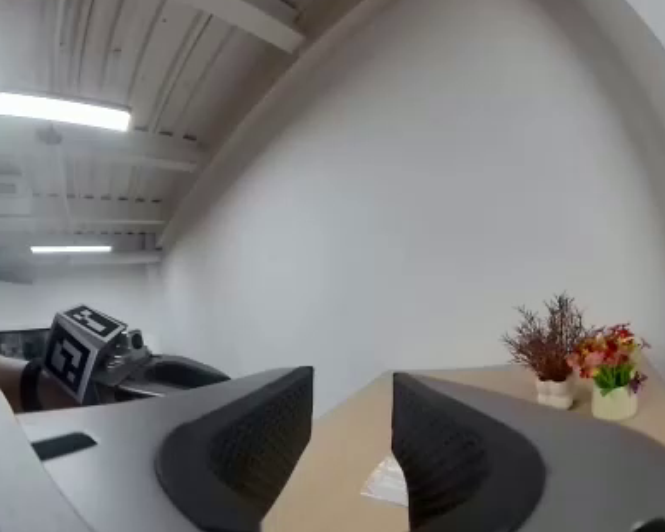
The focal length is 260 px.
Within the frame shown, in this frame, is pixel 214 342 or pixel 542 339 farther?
pixel 214 342

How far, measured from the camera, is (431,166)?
39.32 inches

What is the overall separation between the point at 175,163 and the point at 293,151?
4.677 ft

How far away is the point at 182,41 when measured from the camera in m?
1.266

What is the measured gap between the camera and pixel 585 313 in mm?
660

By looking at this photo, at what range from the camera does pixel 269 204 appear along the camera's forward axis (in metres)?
1.739

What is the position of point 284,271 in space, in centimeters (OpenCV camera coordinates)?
(-31.1, 3.6, 166.2)

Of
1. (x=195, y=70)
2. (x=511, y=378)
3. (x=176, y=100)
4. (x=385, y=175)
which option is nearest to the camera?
(x=511, y=378)

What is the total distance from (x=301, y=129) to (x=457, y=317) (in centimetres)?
139.4

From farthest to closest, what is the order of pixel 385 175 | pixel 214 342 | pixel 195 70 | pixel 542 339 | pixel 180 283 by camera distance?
1. pixel 180 283
2. pixel 214 342
3. pixel 195 70
4. pixel 385 175
5. pixel 542 339

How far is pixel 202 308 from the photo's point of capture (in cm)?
259.3

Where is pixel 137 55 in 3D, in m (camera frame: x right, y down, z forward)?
(-1.417, -1.422, 1.222)

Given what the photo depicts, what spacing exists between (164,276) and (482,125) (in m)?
4.220

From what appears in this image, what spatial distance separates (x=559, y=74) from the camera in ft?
1.973

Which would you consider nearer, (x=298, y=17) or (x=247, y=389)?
(x=247, y=389)

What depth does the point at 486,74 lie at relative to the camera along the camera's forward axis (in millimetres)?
785

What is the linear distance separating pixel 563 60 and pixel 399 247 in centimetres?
106.1

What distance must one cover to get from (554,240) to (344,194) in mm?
981

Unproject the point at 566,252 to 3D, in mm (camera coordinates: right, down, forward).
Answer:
(816, -26, 698)

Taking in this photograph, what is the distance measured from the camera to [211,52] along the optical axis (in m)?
1.424

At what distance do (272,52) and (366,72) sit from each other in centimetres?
89.5

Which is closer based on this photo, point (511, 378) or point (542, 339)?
point (542, 339)

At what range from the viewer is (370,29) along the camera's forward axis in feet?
3.620
